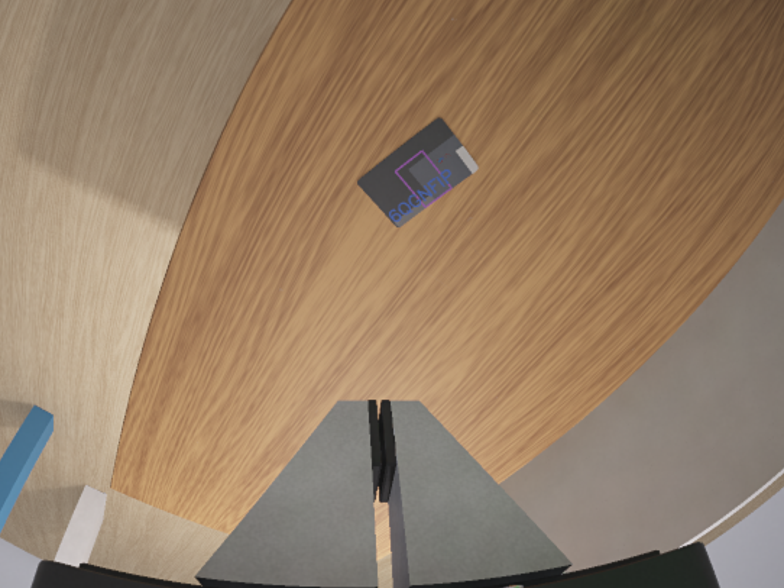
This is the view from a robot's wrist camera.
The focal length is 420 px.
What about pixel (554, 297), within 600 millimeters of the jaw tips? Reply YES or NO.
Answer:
YES
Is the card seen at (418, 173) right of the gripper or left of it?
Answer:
right
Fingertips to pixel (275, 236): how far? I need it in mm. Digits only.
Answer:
277
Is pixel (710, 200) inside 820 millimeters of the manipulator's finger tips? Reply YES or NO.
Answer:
YES
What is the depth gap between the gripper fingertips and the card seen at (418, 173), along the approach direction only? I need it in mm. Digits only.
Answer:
257
